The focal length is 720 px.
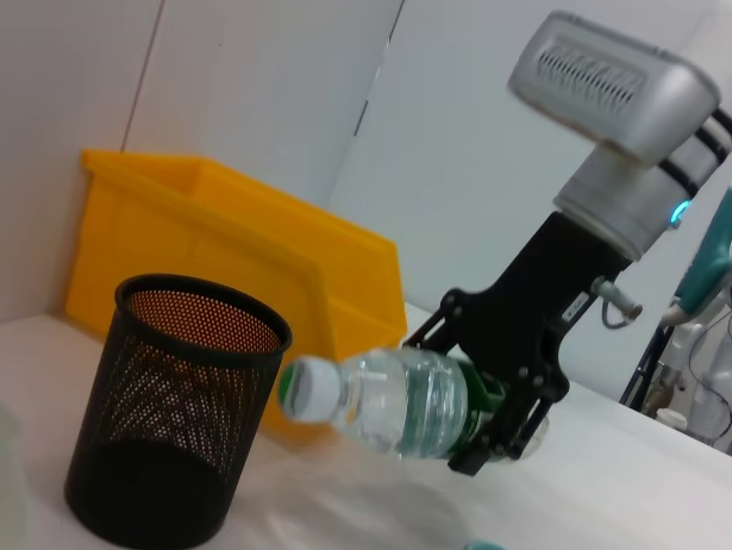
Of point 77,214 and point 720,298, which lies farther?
point 720,298

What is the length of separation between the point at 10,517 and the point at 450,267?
0.607 metres

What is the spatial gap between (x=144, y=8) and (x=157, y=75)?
52mm

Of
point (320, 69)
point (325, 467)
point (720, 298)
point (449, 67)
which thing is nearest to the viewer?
point (325, 467)

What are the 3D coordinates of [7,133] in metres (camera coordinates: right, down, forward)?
(-0.206, -0.081, 0.420)

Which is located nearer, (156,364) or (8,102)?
(156,364)

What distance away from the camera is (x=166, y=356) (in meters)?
0.302

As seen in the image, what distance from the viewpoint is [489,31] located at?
2.648 feet

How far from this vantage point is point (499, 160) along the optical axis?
2.696 feet

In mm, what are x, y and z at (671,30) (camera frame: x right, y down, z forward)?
(308, -247, 742)

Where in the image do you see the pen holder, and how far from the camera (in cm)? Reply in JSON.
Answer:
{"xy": [176, 418], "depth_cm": 31.6}

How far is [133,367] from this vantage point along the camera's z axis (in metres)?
0.309

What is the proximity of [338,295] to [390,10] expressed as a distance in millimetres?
408

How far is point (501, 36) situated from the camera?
80.3cm

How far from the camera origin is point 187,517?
1.098ft

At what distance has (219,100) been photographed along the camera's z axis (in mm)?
596

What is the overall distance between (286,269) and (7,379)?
0.171 m

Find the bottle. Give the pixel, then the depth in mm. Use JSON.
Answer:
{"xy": [383, 400], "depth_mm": 379}

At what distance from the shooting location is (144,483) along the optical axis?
324mm
